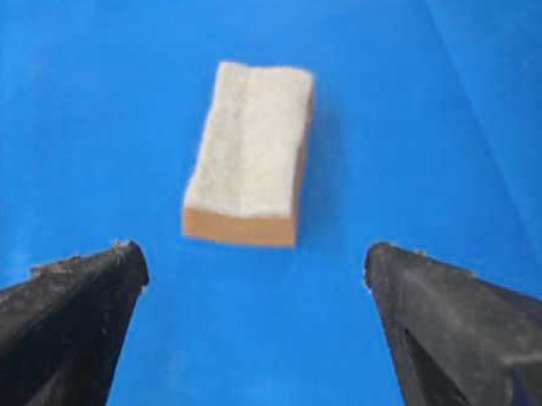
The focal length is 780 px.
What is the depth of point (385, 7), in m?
0.525
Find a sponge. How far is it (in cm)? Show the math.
Pixel: (251, 155)
Opposite edges: (199, 148), (303, 161)
Size in the image = √((303 − 199)² + (161 − 148)²) = 105 px
Real size ≈ 5.5 cm
Distance from the camera = focal length × real size ÷ size in the image = 780 × 5.5 ÷ 105 = 40.9 cm
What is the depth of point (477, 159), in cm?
44.2
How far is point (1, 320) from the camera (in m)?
0.096
